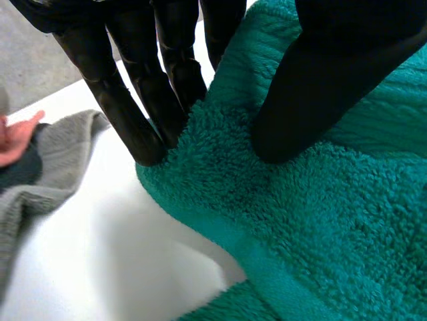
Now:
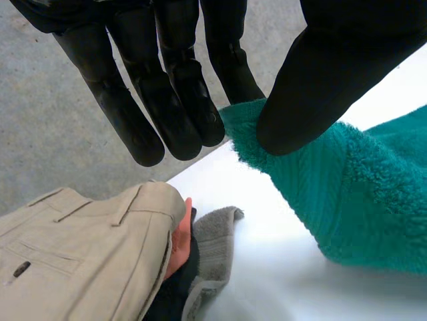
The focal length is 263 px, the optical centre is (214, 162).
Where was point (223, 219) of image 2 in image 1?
[78, 122]
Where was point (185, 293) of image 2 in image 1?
out of view
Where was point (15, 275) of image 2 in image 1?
out of view
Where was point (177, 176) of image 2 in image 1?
[40, 101]
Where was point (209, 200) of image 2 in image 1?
hidden
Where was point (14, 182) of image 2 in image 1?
out of view
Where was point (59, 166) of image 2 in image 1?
out of view
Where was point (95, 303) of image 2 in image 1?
out of view
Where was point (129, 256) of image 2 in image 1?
out of view
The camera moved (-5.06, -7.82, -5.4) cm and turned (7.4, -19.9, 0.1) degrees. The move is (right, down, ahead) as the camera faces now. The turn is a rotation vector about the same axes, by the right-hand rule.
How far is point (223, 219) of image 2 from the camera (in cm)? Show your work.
Same point in image 1: (78, 122)
Lens distortion: small
With the camera's turn undone = (78, 122) rotated by (-7.4, 19.9, -0.1) degrees = (180, 159)
Disparity in y = 159 - 219 = -60 px
Pixels from centre = 159 - 162 = -3 px
Depth = (focal length * move down - pixels from centre * move ahead) / disparity = (263 * (-7.82) - (-3) * (-5.4)) / (-60) = (-2056.66 - 16.2) / (-60) = -2072.86 / (-60) = 34.5 cm
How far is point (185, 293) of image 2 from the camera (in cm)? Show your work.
Same point in image 1: out of view, so can't triangulate
Depth by eye: about 25.9 cm
